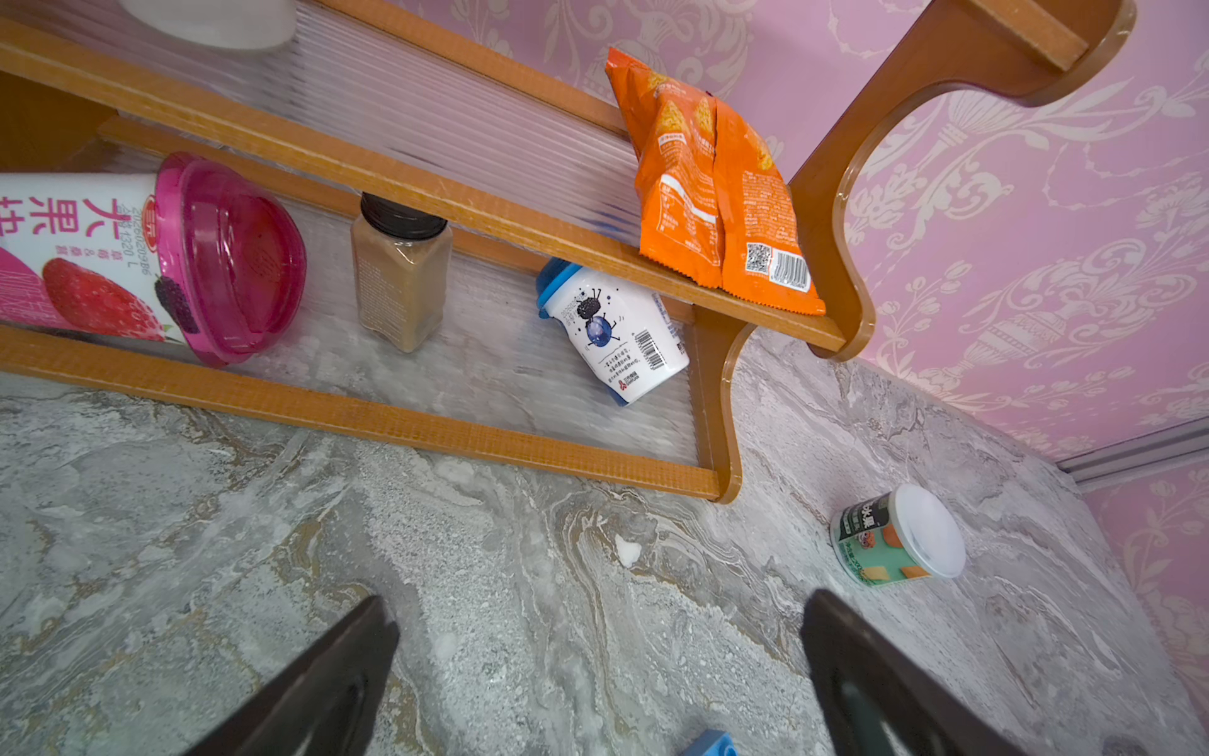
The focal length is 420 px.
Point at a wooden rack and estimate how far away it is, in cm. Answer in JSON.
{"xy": [1017, 48], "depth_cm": 17.4}
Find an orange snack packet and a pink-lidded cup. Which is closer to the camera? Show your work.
Orange snack packet: at (665, 108), depth ~ 21.7 cm
Pink-lidded cup: at (170, 256), depth ~ 19.0 cm
Compare the depths: 19.0 < 21.7
Closer to the camera: pink-lidded cup
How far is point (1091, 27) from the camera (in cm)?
16.7
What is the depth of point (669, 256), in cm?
19.8
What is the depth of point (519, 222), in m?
0.193
